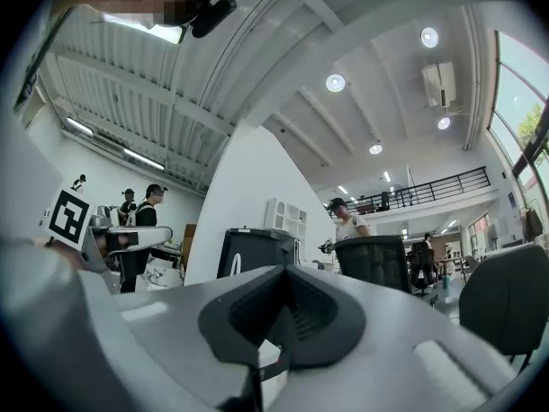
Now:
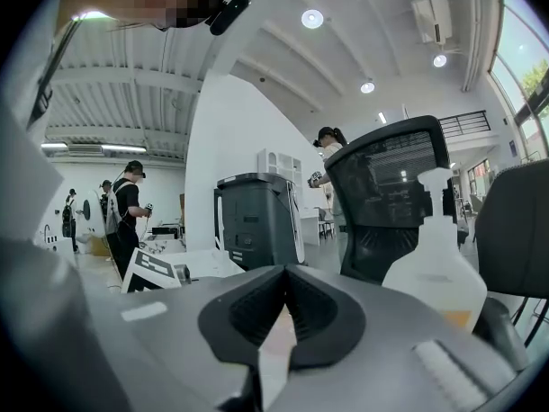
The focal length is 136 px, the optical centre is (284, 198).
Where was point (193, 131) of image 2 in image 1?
[218, 175]
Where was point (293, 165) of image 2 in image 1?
[299, 217]
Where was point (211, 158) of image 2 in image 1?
[228, 203]
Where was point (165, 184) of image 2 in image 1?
[171, 205]
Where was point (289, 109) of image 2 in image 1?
[302, 160]
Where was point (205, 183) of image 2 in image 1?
[218, 225]
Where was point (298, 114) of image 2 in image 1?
[309, 166]
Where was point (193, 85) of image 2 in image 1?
[224, 128]
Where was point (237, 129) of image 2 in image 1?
[253, 174]
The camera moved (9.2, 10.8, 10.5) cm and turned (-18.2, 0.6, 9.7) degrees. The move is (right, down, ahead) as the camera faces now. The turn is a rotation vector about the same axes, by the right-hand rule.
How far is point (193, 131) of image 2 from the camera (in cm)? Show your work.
Match in image 1: (218, 175)
Lens distortion: too large to triangulate
Depth by eye ≈ 100.9 cm
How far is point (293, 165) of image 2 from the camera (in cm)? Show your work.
Match in image 1: (299, 217)
Lens distortion: small
Corrected for the turn = (299, 217) rotated by (18.2, -0.6, -9.7) degrees = (297, 171)
Disparity in y = 171 - 165 = 6 px, too small to triangulate
Depth by eye ≈ 281.7 cm
